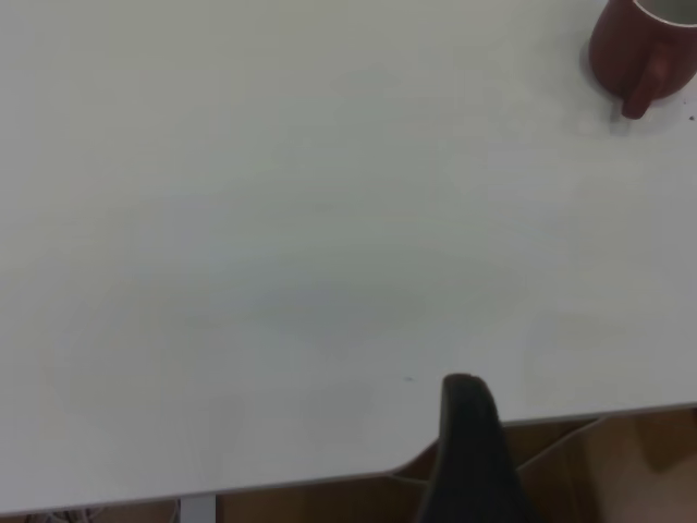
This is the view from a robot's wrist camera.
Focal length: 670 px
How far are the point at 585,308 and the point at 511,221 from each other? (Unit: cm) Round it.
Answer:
9 cm
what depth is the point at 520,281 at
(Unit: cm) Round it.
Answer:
51 cm
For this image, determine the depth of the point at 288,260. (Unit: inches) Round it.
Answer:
20 in
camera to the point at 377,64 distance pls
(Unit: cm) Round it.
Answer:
59 cm
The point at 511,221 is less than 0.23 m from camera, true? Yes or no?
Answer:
no
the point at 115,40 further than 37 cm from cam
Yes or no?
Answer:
yes
